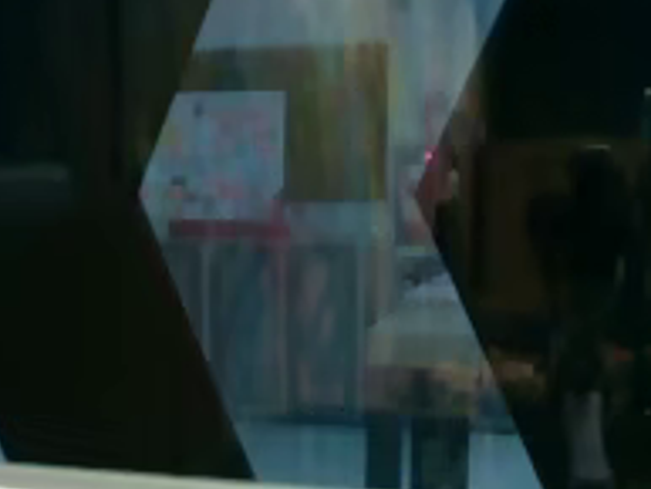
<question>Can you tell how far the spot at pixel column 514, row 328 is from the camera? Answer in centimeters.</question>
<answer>Around 76 centimeters.</answer>
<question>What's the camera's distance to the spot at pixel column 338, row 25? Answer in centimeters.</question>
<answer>Around 78 centimeters.</answer>
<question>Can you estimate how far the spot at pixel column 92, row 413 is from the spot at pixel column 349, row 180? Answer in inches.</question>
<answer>Around 11 inches.</answer>
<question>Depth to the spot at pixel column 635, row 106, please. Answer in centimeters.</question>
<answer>Around 73 centimeters.</answer>
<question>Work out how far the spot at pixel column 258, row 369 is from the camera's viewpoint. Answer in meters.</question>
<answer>Around 0.81 meters.</answer>
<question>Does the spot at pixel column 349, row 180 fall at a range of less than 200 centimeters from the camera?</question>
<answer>Yes.</answer>
